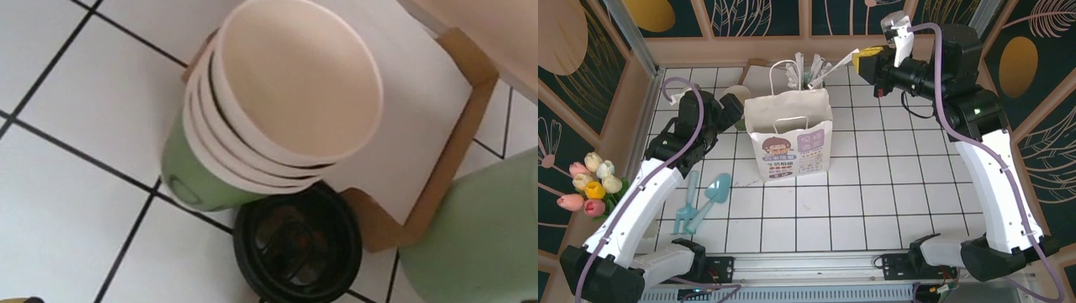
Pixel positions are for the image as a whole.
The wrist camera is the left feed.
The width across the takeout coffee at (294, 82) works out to 86 mm.
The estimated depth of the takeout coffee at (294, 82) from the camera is 301 mm.
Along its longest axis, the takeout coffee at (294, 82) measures 127 mm.
